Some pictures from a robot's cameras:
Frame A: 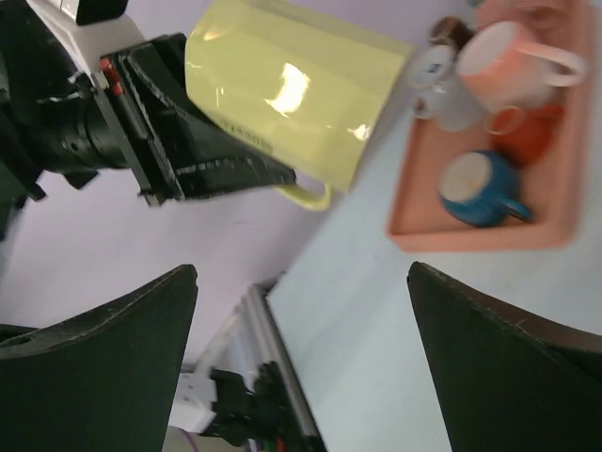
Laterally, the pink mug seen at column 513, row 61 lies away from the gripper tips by 24.2 centimeters to the right.
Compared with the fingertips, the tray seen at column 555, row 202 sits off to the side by 26.8 centimeters to the right.
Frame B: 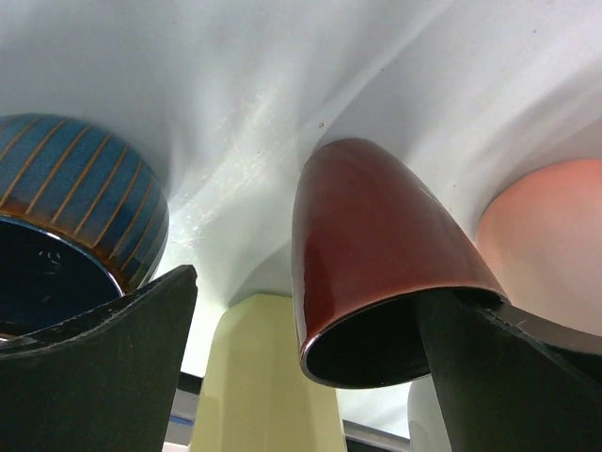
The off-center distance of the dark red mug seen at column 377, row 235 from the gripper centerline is 2.2 centimeters to the right.
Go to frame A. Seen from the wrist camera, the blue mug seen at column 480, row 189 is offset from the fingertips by 20.1 centimeters to the right.
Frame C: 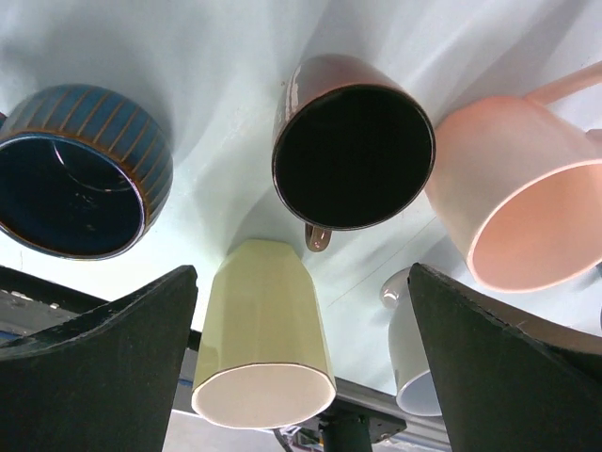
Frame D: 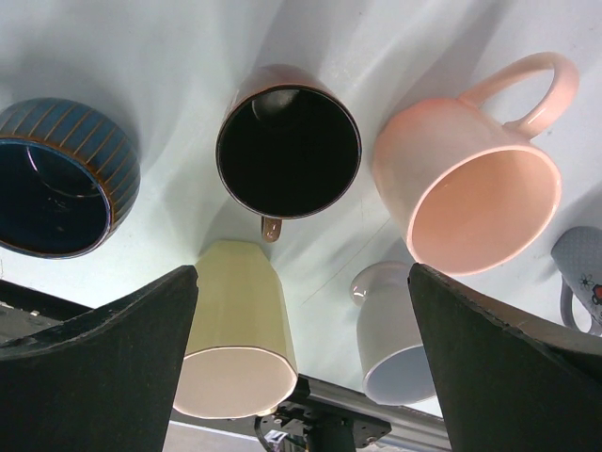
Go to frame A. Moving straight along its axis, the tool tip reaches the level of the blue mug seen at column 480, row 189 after 20.1 centimeters.
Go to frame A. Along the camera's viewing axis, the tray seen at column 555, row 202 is 37.7 centimeters out.
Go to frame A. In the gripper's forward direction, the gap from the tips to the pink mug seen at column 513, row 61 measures 31.6 centimeters.
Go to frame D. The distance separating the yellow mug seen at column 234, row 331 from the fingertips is 8.6 centimeters.
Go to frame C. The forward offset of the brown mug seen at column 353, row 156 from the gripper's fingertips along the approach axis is 7.9 centimeters.
